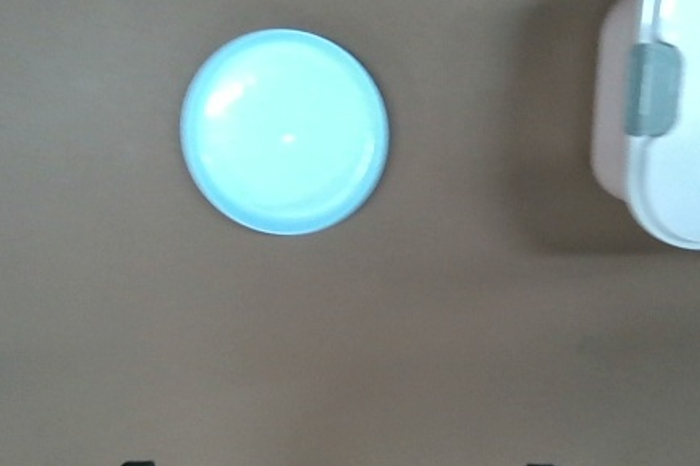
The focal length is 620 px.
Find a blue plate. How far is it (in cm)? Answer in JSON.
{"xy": [286, 130], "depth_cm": 58.0}
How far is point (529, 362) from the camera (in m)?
0.660
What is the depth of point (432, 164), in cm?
60.5
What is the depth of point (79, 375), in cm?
63.5
